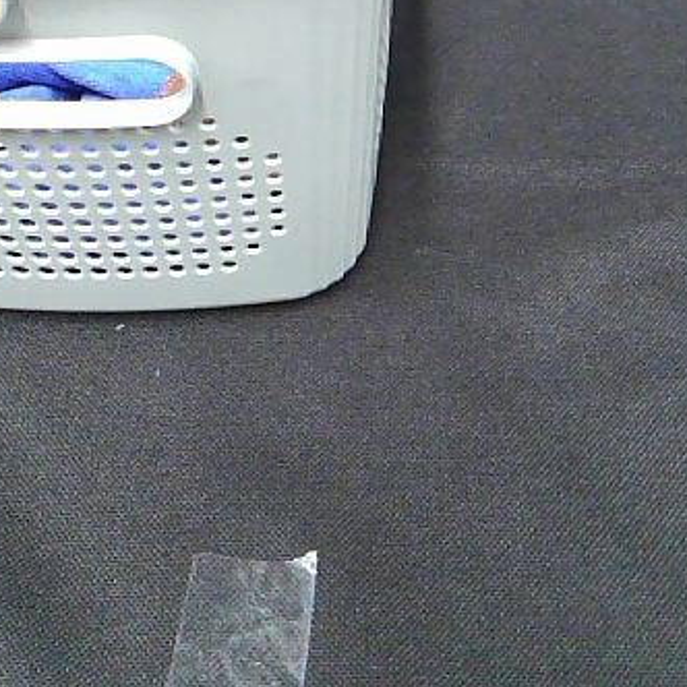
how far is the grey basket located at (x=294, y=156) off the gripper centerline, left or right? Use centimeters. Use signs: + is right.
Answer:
-0.9
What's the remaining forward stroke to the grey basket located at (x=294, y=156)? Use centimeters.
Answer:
24.4
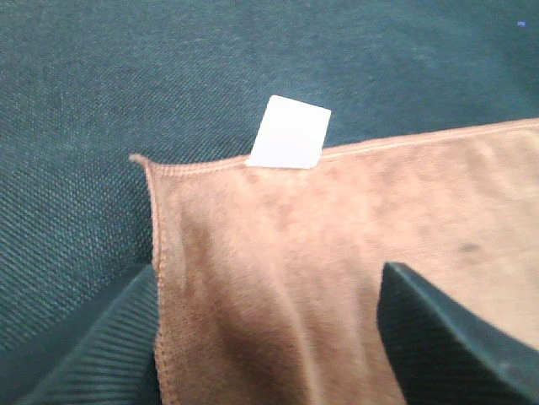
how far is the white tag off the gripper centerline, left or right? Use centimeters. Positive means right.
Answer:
1.2
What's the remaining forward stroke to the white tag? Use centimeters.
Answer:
9.6
